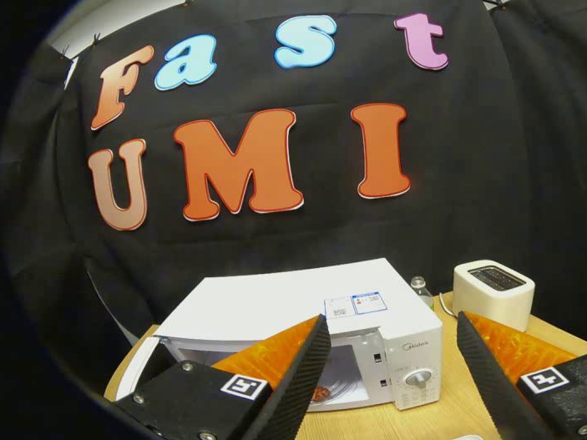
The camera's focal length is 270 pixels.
<question>How far away from the viewer does the spot at (571,126) sit?</question>
<answer>45.5 cm</answer>
<question>What's the range from the camera to the spot at (204,63)?</question>
<answer>69.9 cm</answer>
<question>What distance separates the spot at (304,7) from the camera?</question>
<answer>65.5 cm</answer>
<question>Camera distance of the spot at (190,248)?</question>
<answer>80.4 cm</answer>
<question>Checking: how far is the spot at (231,184) from my camera right now?</question>
<answer>75.9 cm</answer>
<question>camera to the spot at (392,302) distance pls</question>
<answer>36.3 cm</answer>
<question>The spot at (376,19): less than 130 cm from camera? Yes or no?</question>
<answer>yes</answer>
